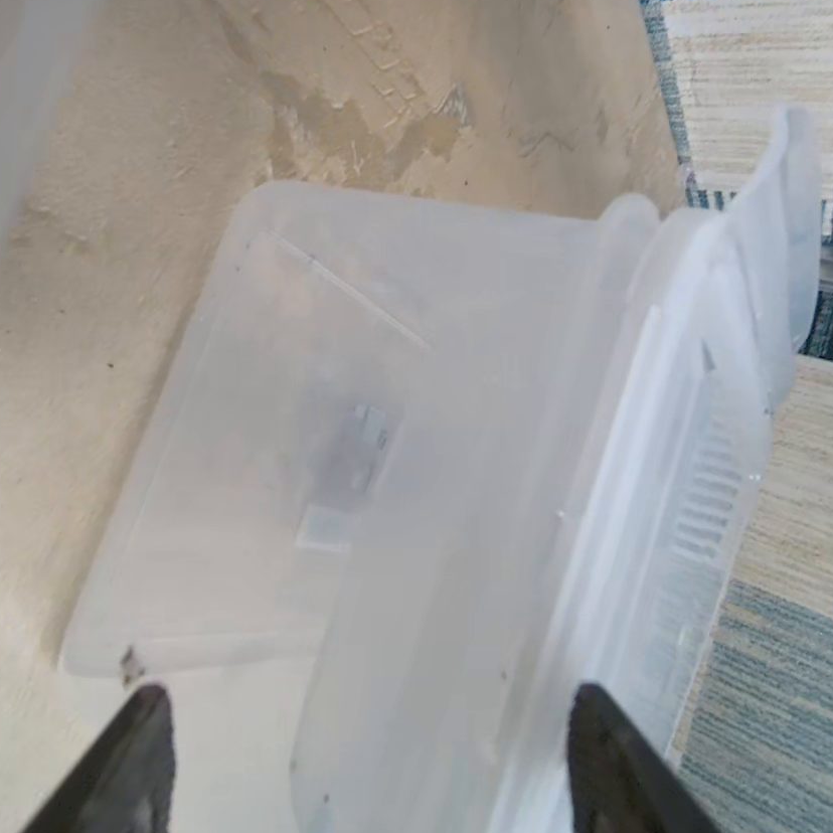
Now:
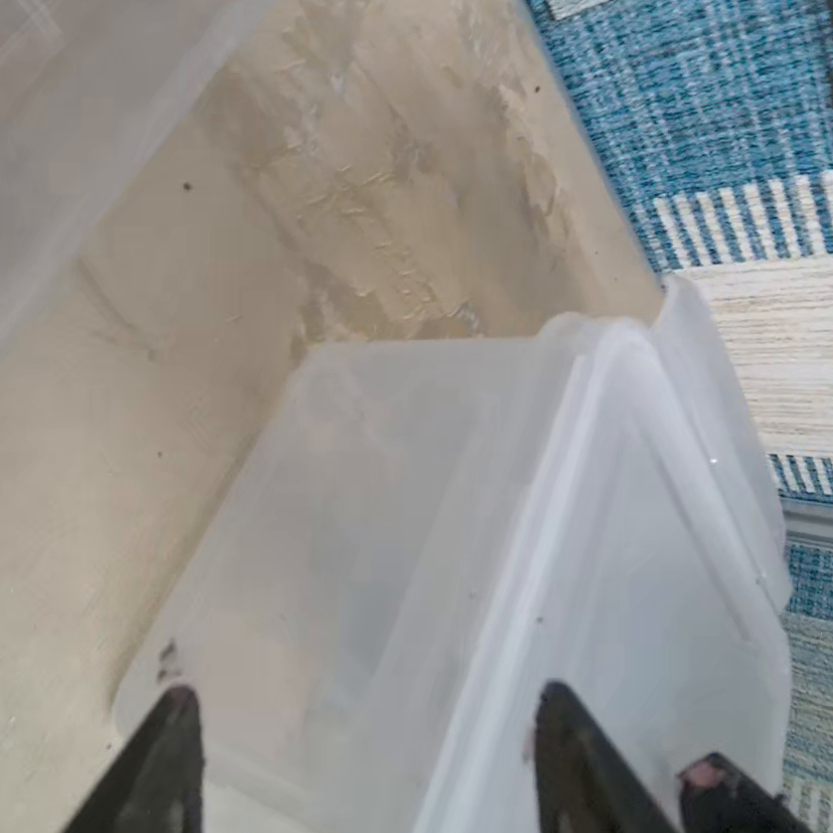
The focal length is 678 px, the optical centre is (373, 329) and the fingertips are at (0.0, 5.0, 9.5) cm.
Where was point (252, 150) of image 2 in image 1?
out of view
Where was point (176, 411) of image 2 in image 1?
[123, 310]
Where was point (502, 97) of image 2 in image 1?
out of view
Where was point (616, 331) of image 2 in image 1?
[696, 248]
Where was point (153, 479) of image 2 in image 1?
[105, 399]
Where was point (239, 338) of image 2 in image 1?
[192, 200]
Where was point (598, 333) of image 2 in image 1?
[674, 252]
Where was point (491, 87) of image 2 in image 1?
out of view
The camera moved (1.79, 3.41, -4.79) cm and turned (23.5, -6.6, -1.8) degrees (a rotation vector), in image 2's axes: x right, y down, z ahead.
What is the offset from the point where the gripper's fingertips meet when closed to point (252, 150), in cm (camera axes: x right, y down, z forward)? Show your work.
In image 1: out of view, so can't triangulate
Estimated depth ≈ 21.3 cm
Right of the camera ≈ -3.8 cm
Down from the camera ≈ -5.3 cm
Offset = (right, down, depth) - fingertips = (-3.8, -5.3, 21.3) - (0.0, 5.0, 9.5) = (-3.8, -10.3, 11.8) cm
Would the fingertips close on that exact spot? no
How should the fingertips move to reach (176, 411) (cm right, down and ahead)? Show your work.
In image 1: (123, 310)
Lens distortion: small
Corrected for the turn = (123, 310) rotated by (-23.5, 6.6, 1.8) degrees = (191, 590)
Disparity in y = 590 - 411 = 179 px
Pixels from centre = 590 - 329 = 261 px
Depth = (focal length * move down - pixels from centre * move ahead) / disparity = (678 * 3.41 - 261 * (-4.79)) / 179 = (2311.98 - (-1250.19)) / 179 = 3562.17 / 179 = 19.9 cm
Right of the camera = (x - centre x) * depth / focal length = (176 - 373) * 19.9 / 678 = -5.8 cm
Down from the camera = (y - centre y) * depth / focal length = (411 - 329) * 19.9 / 678 = 2.4 cm
Offset = (right, down, depth) - fingertips = (-5.8, 2.4, 19.9) - (0.0, 5.0, 9.5) = (-5.8, -2.6, 10.4) cm
Would the fingertips close on that exact spot? no
